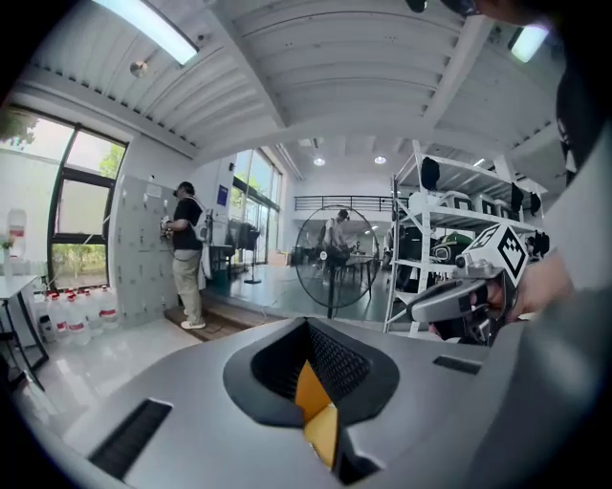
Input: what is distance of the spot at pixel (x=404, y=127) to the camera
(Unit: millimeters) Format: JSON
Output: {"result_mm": 1338}
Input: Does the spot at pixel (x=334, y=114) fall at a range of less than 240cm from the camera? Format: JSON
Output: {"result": true}
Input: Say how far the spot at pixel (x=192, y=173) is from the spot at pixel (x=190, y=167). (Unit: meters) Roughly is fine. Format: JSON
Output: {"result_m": 0.12}
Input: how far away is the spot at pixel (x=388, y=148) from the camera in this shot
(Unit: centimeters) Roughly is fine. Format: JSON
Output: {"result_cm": 574}
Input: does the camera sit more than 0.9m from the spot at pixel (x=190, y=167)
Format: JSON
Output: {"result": true}
